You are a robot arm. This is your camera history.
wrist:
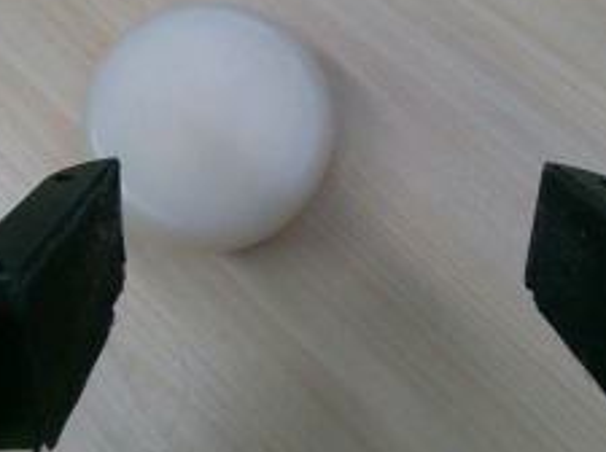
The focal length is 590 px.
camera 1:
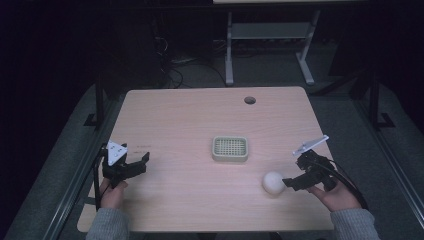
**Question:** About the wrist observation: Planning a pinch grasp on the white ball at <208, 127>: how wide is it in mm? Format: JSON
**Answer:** {"answer_mm": 62}

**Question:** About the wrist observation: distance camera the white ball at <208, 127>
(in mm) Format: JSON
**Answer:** {"answer_mm": 144}

